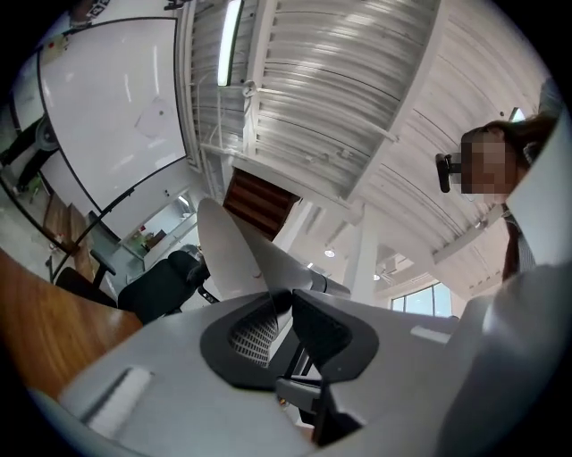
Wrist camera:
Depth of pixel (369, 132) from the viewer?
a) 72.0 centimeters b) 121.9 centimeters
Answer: b
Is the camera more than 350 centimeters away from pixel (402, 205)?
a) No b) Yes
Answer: a
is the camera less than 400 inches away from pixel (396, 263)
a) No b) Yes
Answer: b
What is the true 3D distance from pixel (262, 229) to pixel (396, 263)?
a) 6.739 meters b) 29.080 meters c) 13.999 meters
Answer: a
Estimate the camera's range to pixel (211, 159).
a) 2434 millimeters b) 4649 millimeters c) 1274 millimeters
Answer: a
